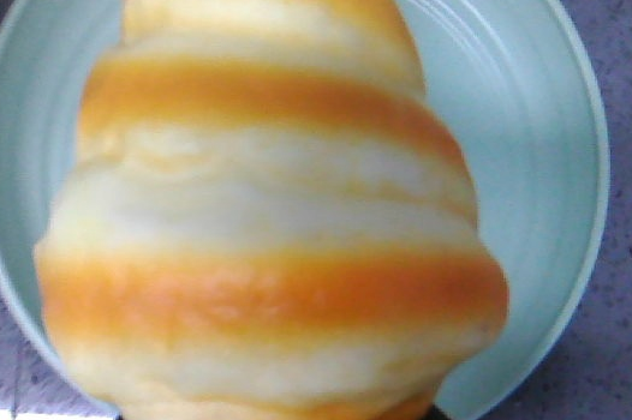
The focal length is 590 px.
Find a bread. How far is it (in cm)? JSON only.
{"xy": [270, 277], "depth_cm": 7.5}
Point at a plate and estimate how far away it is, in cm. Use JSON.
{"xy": [511, 79], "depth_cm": 20.0}
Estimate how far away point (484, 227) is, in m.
0.206
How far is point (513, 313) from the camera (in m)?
0.197
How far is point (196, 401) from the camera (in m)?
0.080
